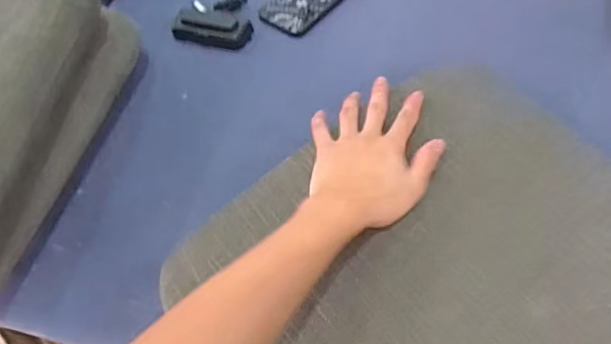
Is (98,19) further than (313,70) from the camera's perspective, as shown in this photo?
No

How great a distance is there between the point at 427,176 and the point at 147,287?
311 mm

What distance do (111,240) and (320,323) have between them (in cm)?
26.3

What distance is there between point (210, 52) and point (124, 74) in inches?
4.49

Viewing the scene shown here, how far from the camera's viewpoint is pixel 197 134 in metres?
0.643

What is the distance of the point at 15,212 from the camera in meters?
0.529

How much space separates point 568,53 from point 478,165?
298 millimetres

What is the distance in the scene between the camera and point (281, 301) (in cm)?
35.4

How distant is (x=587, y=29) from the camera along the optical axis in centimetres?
68.3

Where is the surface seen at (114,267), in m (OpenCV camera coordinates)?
(-0.196, 0.101, 0.551)

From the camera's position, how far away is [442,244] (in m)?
0.450

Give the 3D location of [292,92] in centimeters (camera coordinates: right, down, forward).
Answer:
(-1.4, -10.3, 67.5)

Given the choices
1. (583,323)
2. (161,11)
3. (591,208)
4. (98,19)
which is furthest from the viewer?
(161,11)

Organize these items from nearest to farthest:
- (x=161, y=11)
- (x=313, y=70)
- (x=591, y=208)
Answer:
(x=591, y=208)
(x=313, y=70)
(x=161, y=11)

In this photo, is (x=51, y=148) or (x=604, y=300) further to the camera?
(x=51, y=148)

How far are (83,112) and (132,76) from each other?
0.341 feet

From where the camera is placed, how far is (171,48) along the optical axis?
0.724 meters

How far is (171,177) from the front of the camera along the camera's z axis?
0.610 metres

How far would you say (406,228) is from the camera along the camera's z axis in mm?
462

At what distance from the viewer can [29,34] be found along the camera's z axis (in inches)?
22.11

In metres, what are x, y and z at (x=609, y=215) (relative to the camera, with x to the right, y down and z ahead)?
(0.292, 0.042, 0.451)

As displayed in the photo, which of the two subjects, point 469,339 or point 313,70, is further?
point 313,70

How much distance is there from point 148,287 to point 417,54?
0.444 meters
